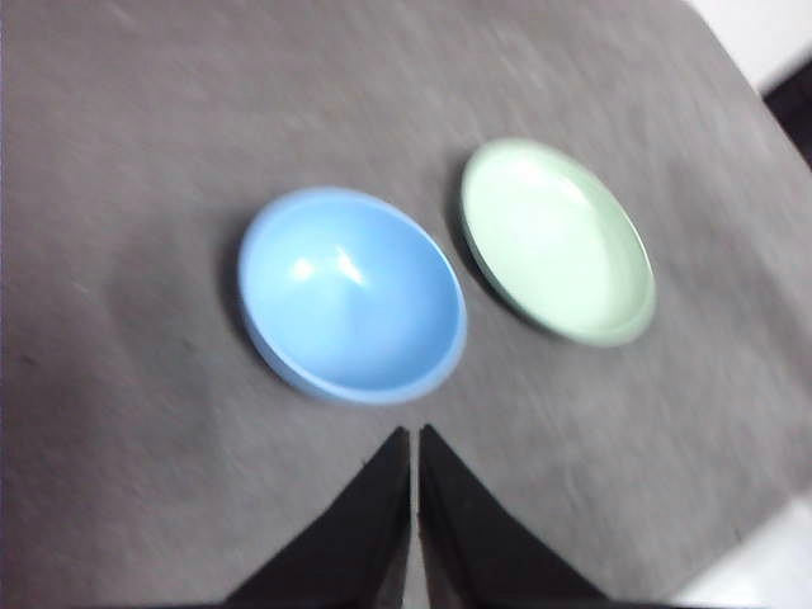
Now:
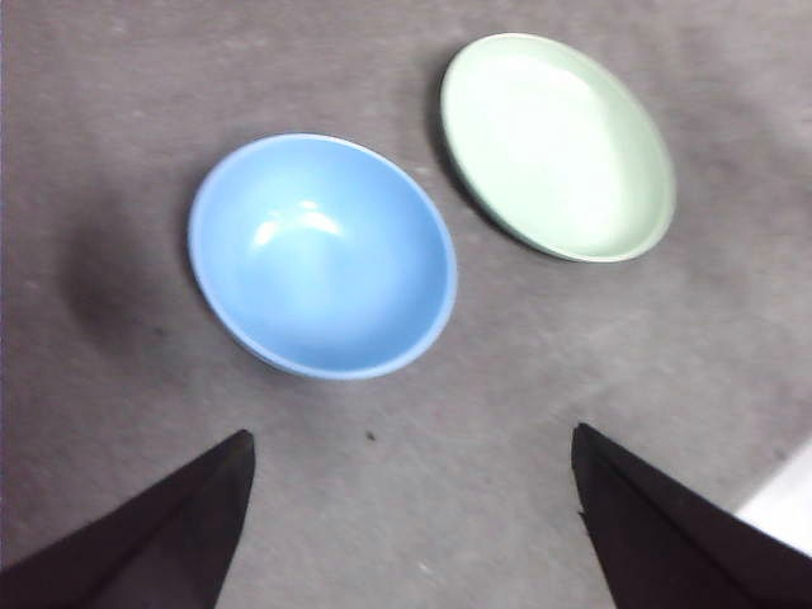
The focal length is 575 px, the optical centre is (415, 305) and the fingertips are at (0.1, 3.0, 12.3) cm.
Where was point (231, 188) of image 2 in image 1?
[280, 229]
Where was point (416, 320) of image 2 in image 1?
[425, 360]
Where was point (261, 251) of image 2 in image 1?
[297, 287]
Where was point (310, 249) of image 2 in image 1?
[337, 292]
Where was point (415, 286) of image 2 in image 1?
[427, 333]
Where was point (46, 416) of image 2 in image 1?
[70, 406]
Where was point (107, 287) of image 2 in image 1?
[148, 300]
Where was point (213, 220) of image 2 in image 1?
[261, 252]
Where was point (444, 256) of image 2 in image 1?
[457, 309]
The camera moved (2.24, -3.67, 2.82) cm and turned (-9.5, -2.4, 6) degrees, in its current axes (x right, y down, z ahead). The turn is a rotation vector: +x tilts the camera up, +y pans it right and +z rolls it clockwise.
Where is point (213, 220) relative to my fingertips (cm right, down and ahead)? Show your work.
Same point in image 1: (261, 252)
Lens distortion: small
Corrected for the turn = (261, 252) rotated by (9.5, 2.4, -6) degrees = (273, 170)
Parallax in x = 273 - 213 = 60 px
Pixels from centre = 273 - 415 = -142 px
Depth = (focal length * move right - pixels from centre * move ahead) / parallax = (575 * 2.24 - (-142) * 2.82) / 60 = (1288 - (-400.44)) / 60 = 1688.44 / 60 = 28.1 cm
Right of the camera = (x - centre x) * depth / focal length = (213 - 415) * 28.1 / 575 = -9.9 cm
Down from the camera = (y - centre y) * depth / focal length = (220 - 305) * 28.1 / 575 = -4.2 cm
From the fingertips = (right, down, depth) - fingertips = (-9.9, -4.2, 28.1) - (0.1, 3.0, 12.3) = (-10.0, -7.2, 15.8) cm
Between the fingers? no
